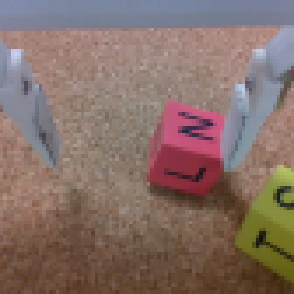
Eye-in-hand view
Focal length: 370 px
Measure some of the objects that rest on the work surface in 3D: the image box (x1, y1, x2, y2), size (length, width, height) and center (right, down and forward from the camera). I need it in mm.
1. red letter block: [147, 102, 224, 196]; [38, 30, 41]; [20, 3, 201] mm

